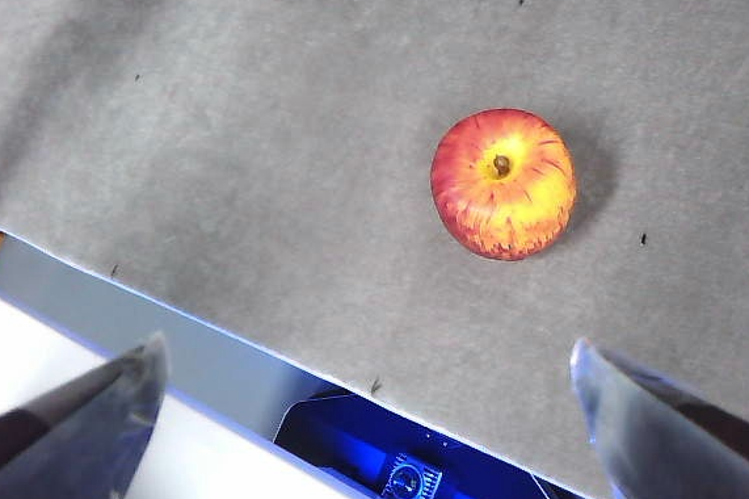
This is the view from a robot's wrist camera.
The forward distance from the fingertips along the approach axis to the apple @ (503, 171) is 158 mm.
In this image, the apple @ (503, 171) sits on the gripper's right.
